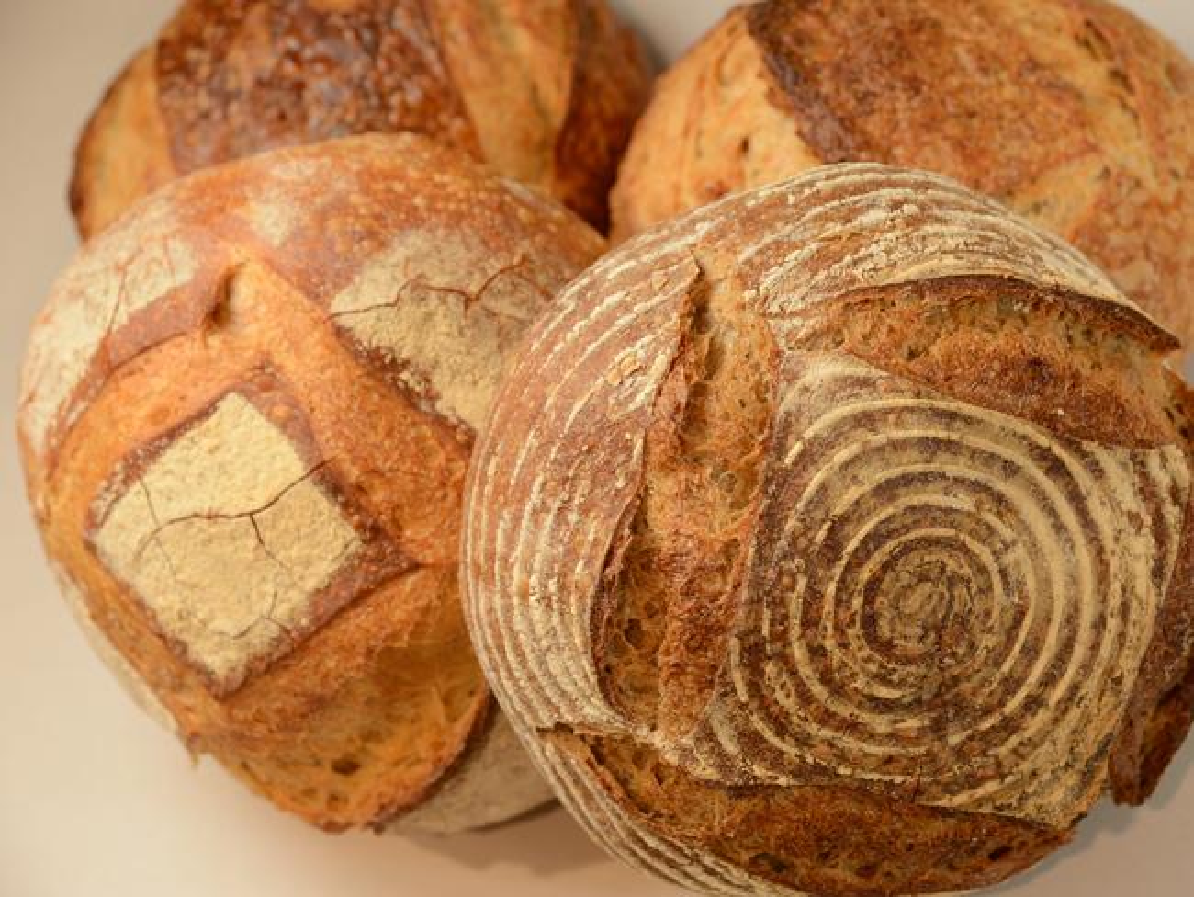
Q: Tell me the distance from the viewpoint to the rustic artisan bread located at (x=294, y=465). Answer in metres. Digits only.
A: 0.735
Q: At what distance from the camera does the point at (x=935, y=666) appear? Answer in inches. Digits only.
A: 25.5
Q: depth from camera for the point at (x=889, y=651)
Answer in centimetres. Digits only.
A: 64.5
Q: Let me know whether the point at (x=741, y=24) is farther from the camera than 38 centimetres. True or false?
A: True
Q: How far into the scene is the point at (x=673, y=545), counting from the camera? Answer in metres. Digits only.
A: 0.651
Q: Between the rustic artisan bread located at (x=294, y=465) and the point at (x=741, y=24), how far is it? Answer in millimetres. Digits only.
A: 224
